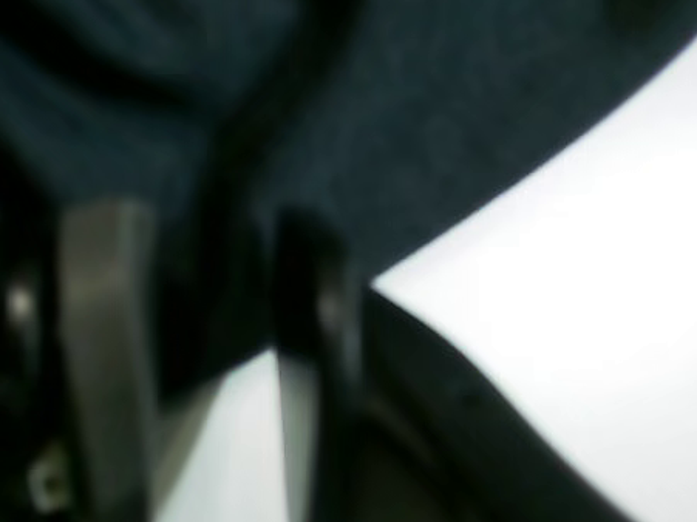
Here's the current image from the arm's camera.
### Compute the depth of point column 635, row 39 in camera coordinates. No need to be exact.
about 14 centimeters

### Compute the depth of point column 405, row 511 in camera coordinates. No need to be exact.
about 8 centimeters

### Compute the depth of point column 207, row 173 in camera coordinates. No need to be exact.
about 12 centimeters

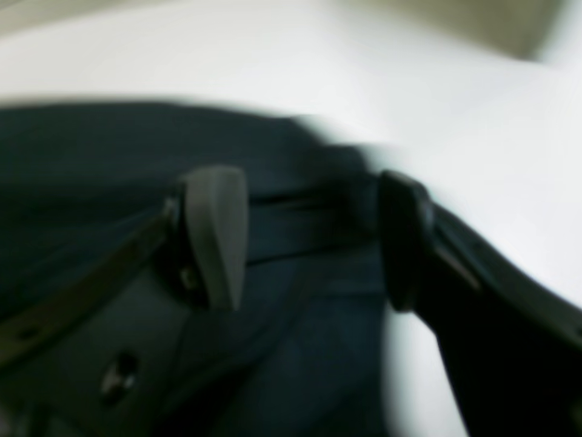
### Compute the depth of point column 327, row 70 in camera coordinates. No need to be exact.
about 30 centimeters

### Compute the depth of point column 284, row 36 in camera coordinates. No need to be exact.
about 32 centimeters

### Compute the depth of point column 448, row 178 in camera coordinates. No need to be exact.
about 25 centimeters

